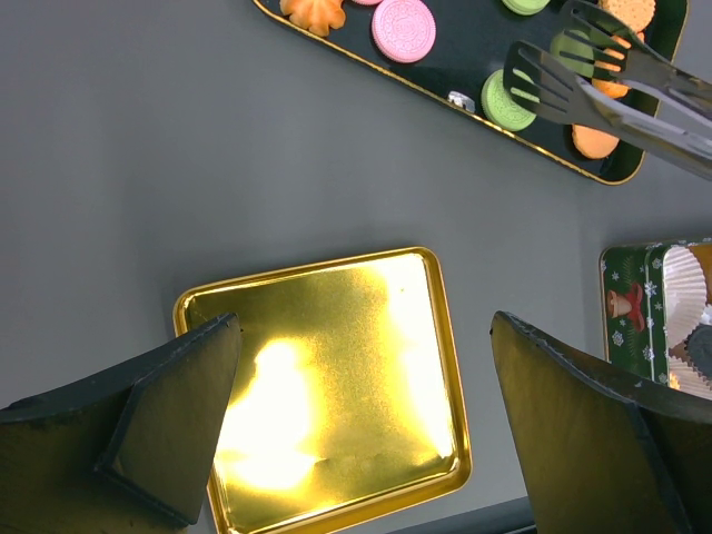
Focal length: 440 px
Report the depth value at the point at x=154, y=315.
Around 26.5 cm.
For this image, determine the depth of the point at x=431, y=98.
Around 30.7 cm.
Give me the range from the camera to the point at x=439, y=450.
Around 31.4 cm.
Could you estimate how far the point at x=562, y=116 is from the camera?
Around 27.0 cm.
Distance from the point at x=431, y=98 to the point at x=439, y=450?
Around 25.2 cm.
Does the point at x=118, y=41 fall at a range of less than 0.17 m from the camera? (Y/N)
N.
